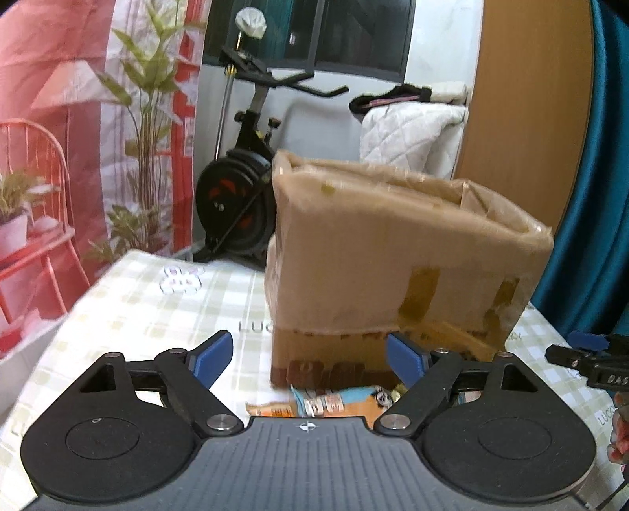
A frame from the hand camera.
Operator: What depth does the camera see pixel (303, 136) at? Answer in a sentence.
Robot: Relative to the camera, pixel (303, 136) sits at a depth of 53.5 inches.
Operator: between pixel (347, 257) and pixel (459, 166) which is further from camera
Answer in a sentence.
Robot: Between pixel (347, 257) and pixel (459, 166), the object deeper in the scene is pixel (459, 166).
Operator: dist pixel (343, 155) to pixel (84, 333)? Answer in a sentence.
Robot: The segment joining pixel (343, 155) and pixel (84, 333) has a length of 49.4 inches.
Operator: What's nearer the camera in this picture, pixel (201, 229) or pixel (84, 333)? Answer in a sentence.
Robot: In the depth comparison of pixel (201, 229) and pixel (84, 333), the closer one is pixel (84, 333).
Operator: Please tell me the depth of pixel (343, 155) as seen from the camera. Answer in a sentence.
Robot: From the viewpoint of this photo, pixel (343, 155) is 51.4 inches away.
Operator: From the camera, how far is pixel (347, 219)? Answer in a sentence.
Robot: Along the camera's viewing axis, pixel (347, 219) is 8.1 inches out.
